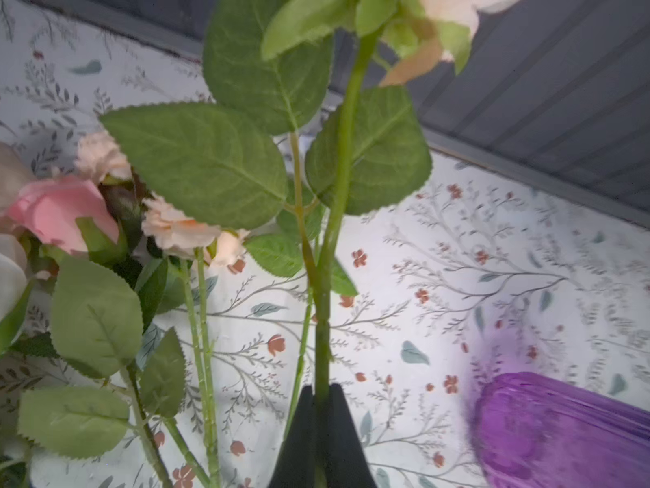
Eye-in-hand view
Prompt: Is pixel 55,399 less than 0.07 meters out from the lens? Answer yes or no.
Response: No

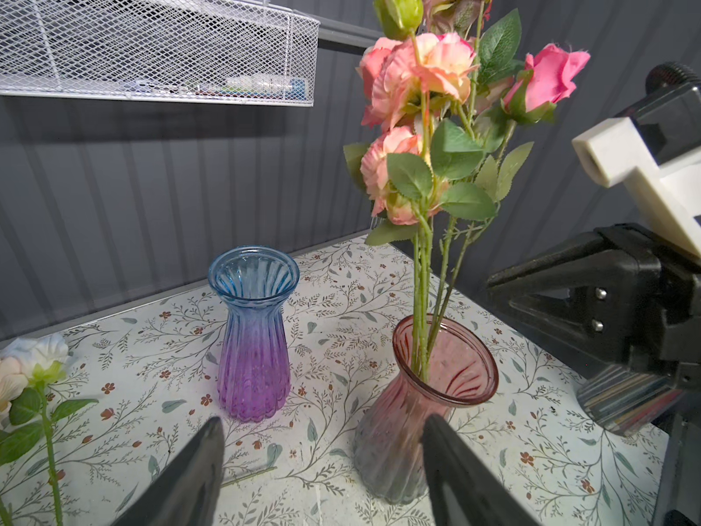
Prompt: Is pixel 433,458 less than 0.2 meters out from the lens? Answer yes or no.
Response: Yes

